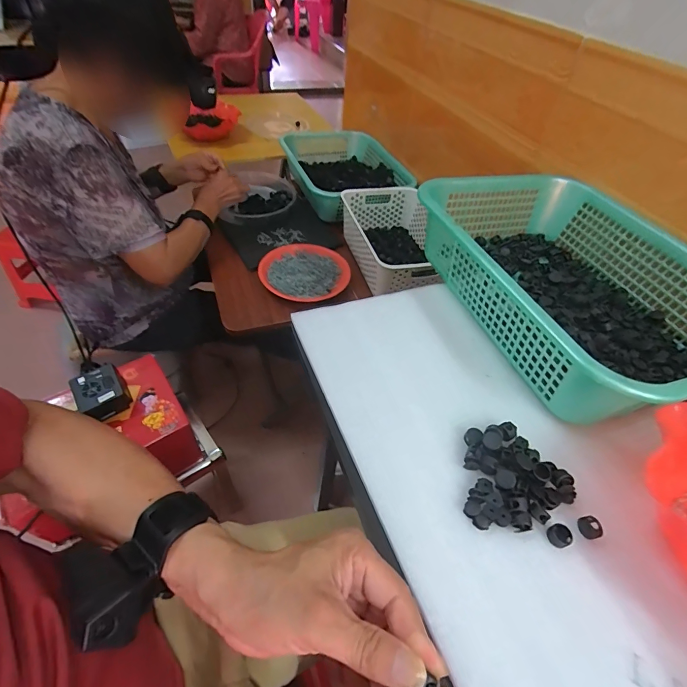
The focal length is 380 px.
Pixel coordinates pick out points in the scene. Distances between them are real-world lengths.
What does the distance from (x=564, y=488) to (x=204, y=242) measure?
731 millimetres

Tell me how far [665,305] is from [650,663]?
1.377ft

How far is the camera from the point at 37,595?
0.814 feet

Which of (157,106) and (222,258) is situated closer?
(222,258)

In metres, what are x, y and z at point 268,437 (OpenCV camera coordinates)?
(-0.223, 0.278, 1.136)

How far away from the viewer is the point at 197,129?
1.178 m

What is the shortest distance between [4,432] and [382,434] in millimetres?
296

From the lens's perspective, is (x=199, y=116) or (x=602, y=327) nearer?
(x=602, y=327)

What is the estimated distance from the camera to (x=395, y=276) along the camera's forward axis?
2.484ft

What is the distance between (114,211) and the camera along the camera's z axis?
0.664m

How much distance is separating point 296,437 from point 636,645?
932 mm

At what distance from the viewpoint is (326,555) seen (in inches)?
9.19

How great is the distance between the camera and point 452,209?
57.4 cm

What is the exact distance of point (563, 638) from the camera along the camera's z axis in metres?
0.277

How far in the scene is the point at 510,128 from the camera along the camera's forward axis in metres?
1.320

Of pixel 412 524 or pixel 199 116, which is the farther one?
pixel 199 116

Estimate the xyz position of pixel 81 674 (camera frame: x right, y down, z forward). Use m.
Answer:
(-0.161, 0.204, 0.236)

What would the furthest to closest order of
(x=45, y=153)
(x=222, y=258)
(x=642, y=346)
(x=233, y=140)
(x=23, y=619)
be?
(x=233, y=140) → (x=222, y=258) → (x=45, y=153) → (x=642, y=346) → (x=23, y=619)

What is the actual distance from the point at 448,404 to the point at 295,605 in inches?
9.69

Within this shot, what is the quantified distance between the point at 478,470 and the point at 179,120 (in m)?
1.285

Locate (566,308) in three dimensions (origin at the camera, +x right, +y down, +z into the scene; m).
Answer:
(0.280, -0.043, 0.479)

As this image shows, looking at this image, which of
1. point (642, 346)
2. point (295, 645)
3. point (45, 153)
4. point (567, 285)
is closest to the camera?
point (295, 645)

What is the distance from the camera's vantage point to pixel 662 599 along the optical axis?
291 millimetres
